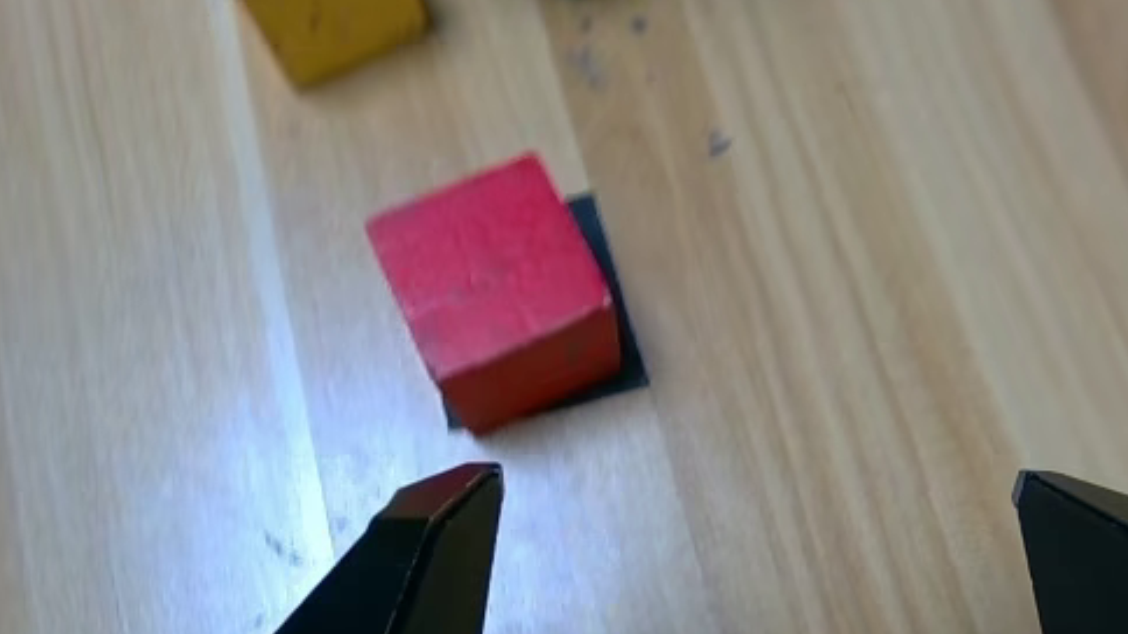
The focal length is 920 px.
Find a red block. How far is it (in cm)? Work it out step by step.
Pixel: (490, 266)
Edge pixels: (454, 187), (551, 404)
Size in pixels = sqrt((551 - 454)^2 + (404 - 187)^2) = 238 px
Actual size: about 5.2 cm
Distance from the camera = focal length * actual size / size in pixels = 920 * 5.2 / 238 = 20.1 cm
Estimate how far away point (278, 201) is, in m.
0.235
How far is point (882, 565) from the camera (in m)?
0.209
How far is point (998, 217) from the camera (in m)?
0.237
